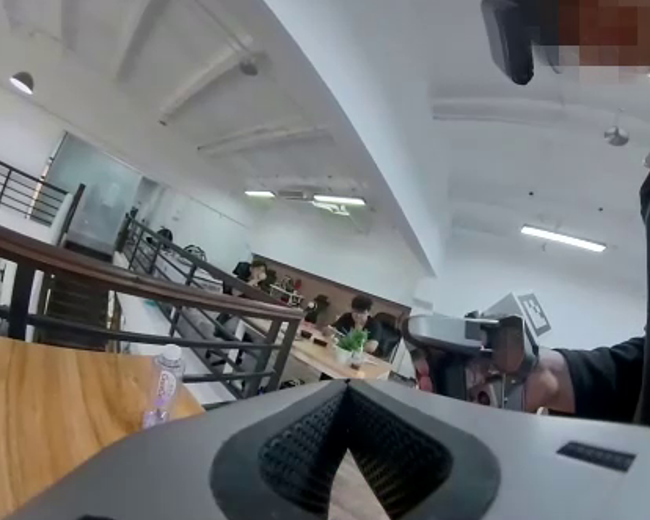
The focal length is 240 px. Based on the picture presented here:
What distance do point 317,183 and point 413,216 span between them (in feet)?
9.44

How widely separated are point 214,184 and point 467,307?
6.40 meters

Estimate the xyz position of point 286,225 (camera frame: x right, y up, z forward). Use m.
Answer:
(-1.035, 0.925, 6.303)

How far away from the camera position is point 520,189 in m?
2.51

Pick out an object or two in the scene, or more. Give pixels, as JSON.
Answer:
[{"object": "clear bottle", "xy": [165, 388]}]

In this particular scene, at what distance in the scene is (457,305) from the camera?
3.63m

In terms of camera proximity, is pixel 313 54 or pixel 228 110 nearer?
pixel 313 54

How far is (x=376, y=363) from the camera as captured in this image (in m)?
1.67

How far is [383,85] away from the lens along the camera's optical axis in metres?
1.43

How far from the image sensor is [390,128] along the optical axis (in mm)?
1588

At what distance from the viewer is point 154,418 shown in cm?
35.1

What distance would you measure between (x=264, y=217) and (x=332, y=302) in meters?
3.36

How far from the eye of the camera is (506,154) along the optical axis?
7.190 ft

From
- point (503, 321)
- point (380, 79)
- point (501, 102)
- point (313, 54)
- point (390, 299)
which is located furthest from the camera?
point (390, 299)

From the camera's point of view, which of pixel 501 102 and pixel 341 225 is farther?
pixel 341 225

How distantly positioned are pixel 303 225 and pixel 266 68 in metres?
3.82

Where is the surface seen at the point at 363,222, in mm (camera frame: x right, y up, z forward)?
(839, 836, 5124)

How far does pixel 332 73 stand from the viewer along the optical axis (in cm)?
101.7
